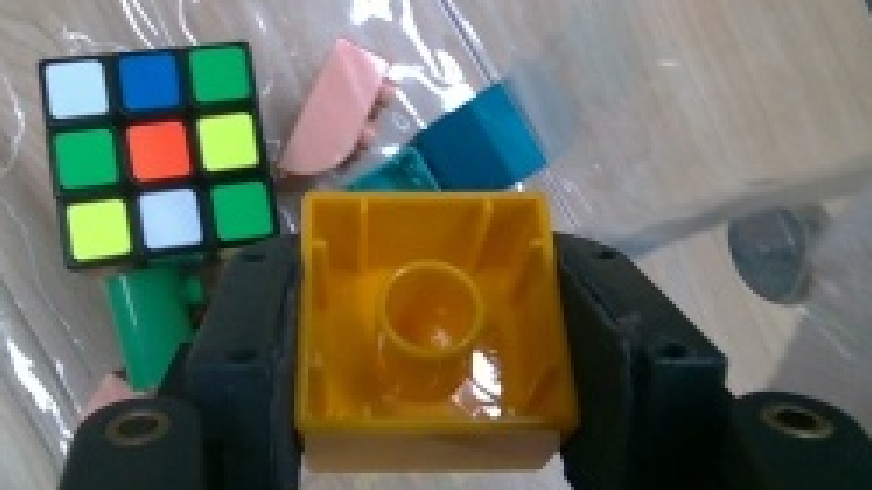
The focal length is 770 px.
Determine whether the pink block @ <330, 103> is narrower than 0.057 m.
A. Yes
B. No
A
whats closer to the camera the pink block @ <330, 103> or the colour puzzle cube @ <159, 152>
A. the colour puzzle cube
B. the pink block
A
